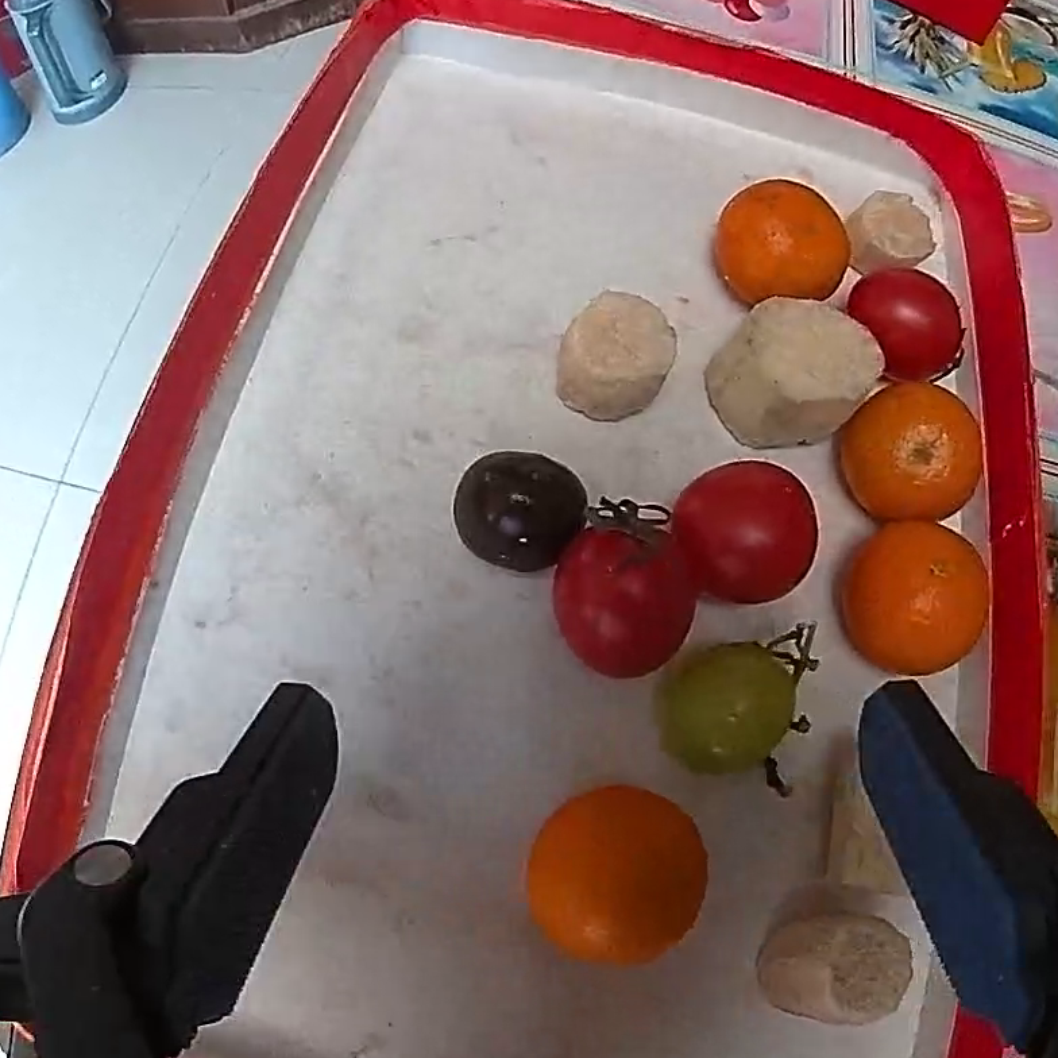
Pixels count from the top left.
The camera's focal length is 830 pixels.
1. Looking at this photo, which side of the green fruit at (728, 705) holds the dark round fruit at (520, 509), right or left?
left
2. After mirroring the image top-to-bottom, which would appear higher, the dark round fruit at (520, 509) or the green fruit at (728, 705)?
the green fruit
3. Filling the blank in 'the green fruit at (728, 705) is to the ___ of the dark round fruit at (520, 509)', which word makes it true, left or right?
right
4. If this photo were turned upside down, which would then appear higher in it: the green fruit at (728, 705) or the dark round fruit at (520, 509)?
the green fruit
